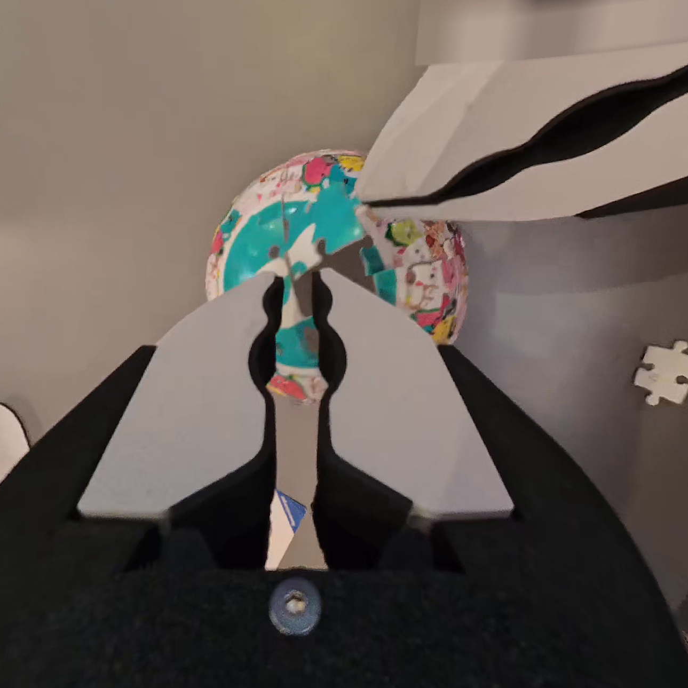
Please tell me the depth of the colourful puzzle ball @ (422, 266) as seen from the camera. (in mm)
The camera sees the colourful puzzle ball @ (422, 266) at a depth of 168 mm.
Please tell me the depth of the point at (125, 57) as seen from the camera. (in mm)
The camera sees the point at (125, 57) at a depth of 269 mm.
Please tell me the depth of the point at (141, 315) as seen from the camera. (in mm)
The camera sees the point at (141, 315) at a depth of 330 mm.
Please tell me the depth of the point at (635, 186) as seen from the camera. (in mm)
The camera sees the point at (635, 186) at a depth of 113 mm.
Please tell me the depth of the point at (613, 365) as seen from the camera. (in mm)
The camera sees the point at (613, 365) at a depth of 277 mm.
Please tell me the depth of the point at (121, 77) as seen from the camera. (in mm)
The camera sees the point at (121, 77) at a depth of 274 mm.
